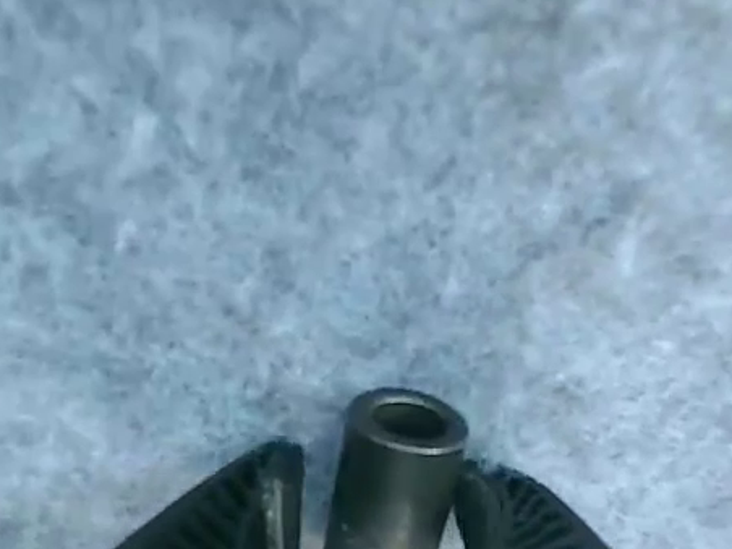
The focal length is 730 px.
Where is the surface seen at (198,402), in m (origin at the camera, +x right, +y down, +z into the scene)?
(-0.027, 0.021, 0.119)

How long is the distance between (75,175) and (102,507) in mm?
59

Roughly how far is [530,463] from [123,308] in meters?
0.070

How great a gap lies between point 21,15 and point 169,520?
0.227 ft

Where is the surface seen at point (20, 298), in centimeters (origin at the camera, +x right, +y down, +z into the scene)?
(-5.2, 0.4, 11.3)

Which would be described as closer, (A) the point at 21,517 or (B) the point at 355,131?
(B) the point at 355,131

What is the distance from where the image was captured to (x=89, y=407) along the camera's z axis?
0.120 metres

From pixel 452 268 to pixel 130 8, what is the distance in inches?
2.17

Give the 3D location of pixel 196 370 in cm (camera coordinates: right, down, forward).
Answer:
(-2.7, 1.5, 11.7)

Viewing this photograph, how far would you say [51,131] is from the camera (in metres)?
0.104

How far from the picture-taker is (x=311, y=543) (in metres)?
0.130

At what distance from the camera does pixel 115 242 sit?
109mm

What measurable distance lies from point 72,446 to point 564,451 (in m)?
0.082

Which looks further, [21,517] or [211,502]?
[21,517]

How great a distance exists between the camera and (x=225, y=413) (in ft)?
0.392

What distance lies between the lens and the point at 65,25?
9.9 centimetres

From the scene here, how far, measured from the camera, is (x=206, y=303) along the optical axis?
0.112 meters

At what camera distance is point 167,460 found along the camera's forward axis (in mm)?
123

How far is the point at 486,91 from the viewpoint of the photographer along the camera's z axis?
98 mm

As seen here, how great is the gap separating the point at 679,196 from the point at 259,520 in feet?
0.248

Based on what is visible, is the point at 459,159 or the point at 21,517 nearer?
the point at 459,159
